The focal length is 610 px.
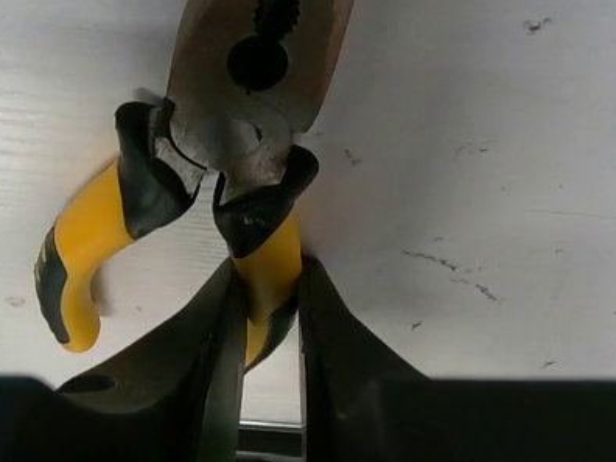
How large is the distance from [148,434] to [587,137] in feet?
0.29

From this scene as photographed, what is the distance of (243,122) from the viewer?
93 millimetres

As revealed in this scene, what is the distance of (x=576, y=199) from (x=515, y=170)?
1.7 cm

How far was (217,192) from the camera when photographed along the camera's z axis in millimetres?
107

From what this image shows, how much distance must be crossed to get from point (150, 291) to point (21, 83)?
0.250 ft

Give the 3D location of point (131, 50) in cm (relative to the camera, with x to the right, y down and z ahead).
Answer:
(-2.8, -2.8, 9.4)

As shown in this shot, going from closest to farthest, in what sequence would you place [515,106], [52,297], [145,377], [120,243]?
[145,377] < [515,106] < [120,243] < [52,297]

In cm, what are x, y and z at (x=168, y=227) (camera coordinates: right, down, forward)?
(-3.2, -0.1, 13.8)

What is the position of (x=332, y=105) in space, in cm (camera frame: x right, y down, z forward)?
(0.4, -2.1, 10.2)

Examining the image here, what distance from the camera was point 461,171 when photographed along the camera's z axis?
0.12 metres

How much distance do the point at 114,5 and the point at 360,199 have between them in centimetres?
6.0

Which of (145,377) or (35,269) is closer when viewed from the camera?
(145,377)

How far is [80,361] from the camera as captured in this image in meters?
0.21

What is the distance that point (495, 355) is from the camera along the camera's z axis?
189 mm

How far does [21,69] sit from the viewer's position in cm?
9.8

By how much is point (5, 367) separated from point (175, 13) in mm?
180

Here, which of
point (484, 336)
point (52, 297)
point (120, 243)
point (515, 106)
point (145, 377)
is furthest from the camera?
point (484, 336)

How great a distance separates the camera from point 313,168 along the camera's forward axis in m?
0.11

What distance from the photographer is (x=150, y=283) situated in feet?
0.53

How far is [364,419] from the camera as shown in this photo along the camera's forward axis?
1.53 inches

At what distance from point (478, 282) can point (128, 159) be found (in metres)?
0.09

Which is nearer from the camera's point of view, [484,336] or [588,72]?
[588,72]

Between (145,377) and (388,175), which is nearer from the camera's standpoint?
(145,377)
